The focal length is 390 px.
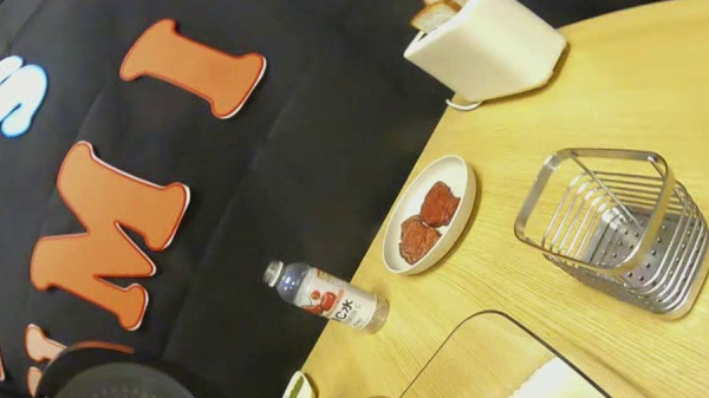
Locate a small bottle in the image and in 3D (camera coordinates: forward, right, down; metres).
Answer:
(330,292), at (0.508, -0.034, 0.145)

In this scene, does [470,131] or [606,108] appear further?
[470,131]

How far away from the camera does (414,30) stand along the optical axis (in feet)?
2.508

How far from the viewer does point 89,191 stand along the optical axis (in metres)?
0.643

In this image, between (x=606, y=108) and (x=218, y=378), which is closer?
(x=606, y=108)

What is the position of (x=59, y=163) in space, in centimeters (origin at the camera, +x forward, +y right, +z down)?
(62.2, -61.9, -12.1)

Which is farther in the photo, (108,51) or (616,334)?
(108,51)

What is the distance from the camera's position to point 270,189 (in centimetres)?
73.4

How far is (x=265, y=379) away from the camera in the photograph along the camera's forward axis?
76.6 centimetres

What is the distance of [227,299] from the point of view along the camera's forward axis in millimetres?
731

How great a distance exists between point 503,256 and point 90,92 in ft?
2.717

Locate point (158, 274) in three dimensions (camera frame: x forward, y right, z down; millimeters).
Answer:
(693, -405, 162)

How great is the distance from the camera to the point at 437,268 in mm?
484

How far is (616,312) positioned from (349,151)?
2.020ft

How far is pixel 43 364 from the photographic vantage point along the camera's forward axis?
623mm

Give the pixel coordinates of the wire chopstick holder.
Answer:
[619,232]

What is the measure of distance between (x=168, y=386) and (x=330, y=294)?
0.852ft

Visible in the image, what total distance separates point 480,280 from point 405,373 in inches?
6.29

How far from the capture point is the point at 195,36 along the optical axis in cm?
67.2
